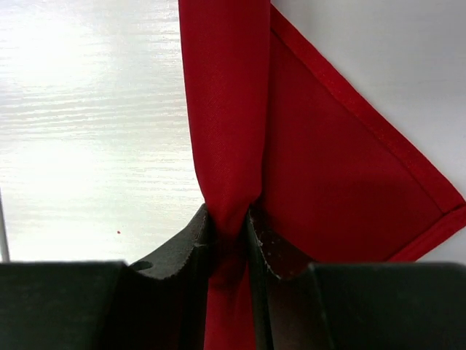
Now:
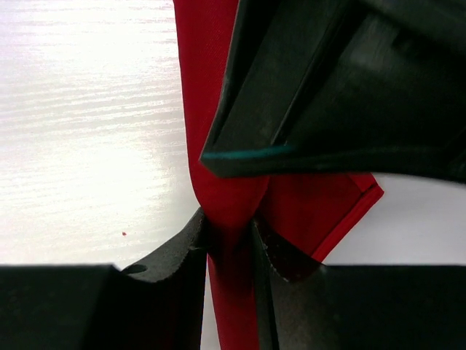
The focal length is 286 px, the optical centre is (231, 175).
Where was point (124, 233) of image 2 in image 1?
[118, 232]
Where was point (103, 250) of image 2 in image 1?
[102, 242]
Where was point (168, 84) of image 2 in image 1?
[161, 108]
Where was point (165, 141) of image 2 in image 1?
[155, 158]
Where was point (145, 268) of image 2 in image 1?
on the gripper
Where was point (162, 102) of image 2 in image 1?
[155, 123]
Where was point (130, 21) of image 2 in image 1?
[135, 53]
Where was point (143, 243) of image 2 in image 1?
[132, 244]
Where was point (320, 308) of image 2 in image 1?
on the gripper
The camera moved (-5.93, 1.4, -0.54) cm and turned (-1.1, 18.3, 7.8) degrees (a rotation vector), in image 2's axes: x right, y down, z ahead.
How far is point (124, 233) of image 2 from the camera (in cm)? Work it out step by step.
Match in image 1: (118, 232)
Lens distortion: small
Without the rotation = (118, 232) rotated by (1.1, -18.3, -7.8) degrees = (5, 262)
Shift in x = 5 − 124 = -119 px
Pixels from centre = 5 − 231 = -226 px
Depth = (focal length × move right − pixels from centre × move ahead) / shift = (286 × (-5.93) − (-226) × (-0.54)) / (-119) = (-1695.98 − 122.04) / (-119) = -1818.02 / (-119) = 15.3 cm
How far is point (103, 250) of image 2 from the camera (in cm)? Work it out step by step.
Match in image 1: (102, 242)
Lens distortion: small
Without the rotation = (102, 242) rotated by (1.1, -18.3, -7.8) degrees = (-16, 279)
Shift in x = -16 − 103 = -119 px
Pixels from centre = -16 − 231 = -247 px
Depth = (focal length × move right − pixels from centre × move ahead) / shift = (286 × (-5.93) − (-247) × (-0.54)) / (-119) = (-1695.98 − 133.38) / (-119) = -1829.36 / (-119) = 15.4 cm
